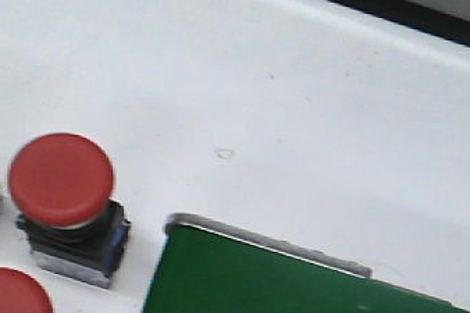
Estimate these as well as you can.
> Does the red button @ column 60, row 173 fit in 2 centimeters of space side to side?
No
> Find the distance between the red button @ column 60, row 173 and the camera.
0.251 meters
